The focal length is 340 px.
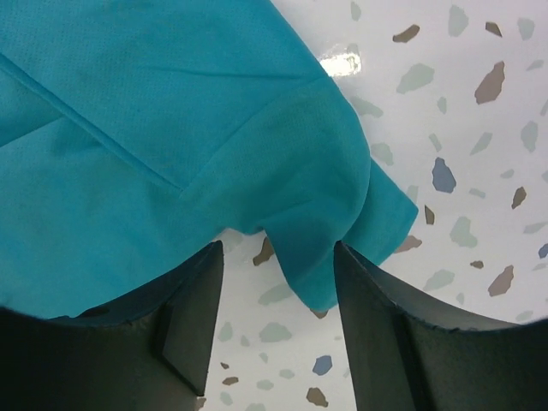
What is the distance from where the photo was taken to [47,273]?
182 mm

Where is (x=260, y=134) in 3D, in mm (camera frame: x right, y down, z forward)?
(-9, -35, 155)

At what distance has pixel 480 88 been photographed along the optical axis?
177 mm

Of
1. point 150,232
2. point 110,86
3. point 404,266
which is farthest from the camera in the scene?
point 404,266

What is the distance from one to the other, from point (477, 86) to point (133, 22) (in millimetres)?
172

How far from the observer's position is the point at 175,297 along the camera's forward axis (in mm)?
86

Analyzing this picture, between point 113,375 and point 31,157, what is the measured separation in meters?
0.14

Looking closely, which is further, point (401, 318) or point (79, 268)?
point (79, 268)

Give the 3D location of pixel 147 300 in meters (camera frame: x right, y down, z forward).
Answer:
(-0.033, 0.022, 0.083)

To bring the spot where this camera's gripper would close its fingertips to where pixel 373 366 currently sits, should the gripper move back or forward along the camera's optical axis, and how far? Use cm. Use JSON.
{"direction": "back", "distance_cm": 6.1}

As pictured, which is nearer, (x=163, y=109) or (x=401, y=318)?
(x=401, y=318)

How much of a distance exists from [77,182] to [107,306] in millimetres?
116

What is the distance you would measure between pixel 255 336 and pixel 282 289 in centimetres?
3.5

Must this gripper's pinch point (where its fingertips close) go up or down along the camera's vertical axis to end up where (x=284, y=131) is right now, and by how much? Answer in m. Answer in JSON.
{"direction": "up", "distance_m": 0.054}

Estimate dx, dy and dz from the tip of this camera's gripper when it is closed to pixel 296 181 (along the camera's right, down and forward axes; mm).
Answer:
(9, -32, 14)

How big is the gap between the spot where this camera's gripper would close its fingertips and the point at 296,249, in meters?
0.02

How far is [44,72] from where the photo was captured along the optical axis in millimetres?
147

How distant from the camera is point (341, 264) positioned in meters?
0.14

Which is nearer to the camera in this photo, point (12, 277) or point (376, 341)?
point (376, 341)

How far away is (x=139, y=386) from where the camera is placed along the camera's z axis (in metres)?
0.07

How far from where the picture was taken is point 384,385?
0.08m

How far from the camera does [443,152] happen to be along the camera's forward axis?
0.18m

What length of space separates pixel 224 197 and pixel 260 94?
0.167 ft

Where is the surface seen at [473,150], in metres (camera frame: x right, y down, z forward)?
(0.107, -0.034, 0.186)

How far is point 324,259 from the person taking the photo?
0.550ft

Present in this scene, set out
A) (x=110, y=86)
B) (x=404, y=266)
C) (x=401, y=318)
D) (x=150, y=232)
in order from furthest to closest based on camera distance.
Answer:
(x=404, y=266)
(x=150, y=232)
(x=110, y=86)
(x=401, y=318)

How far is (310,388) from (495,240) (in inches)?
5.89
